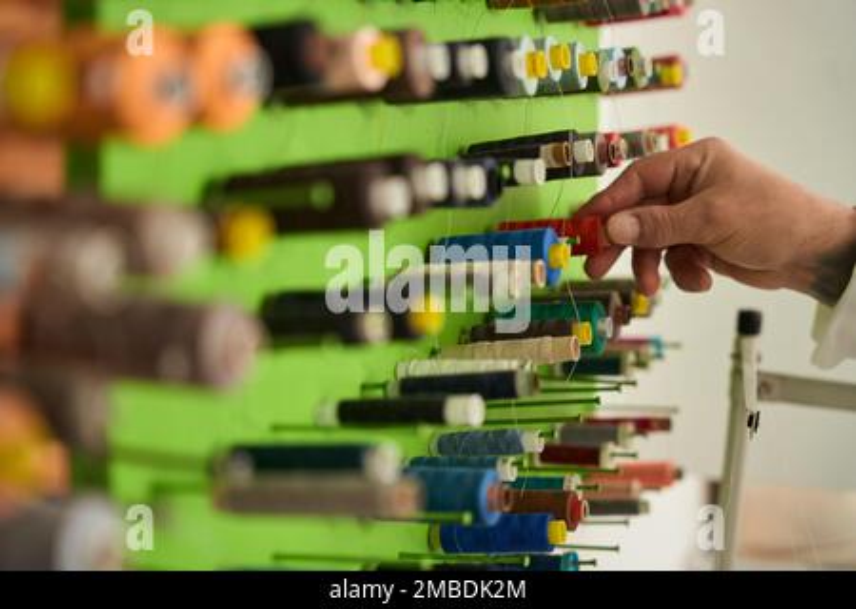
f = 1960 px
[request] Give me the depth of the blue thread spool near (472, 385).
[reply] roughly 111.4 centimeters
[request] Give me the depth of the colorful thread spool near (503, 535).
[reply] roughly 117.4 centimeters
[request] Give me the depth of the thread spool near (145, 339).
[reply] roughly 84.8 centimeters
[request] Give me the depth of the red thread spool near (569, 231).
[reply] roughly 127.2 centimeters
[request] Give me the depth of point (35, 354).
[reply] roughly 85.6 centimeters
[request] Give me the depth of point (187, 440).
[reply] roughly 98.0 centimeters
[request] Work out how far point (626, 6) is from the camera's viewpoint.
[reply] roughly 140.3 centimeters
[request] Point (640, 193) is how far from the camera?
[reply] roughly 133.1 centimeters
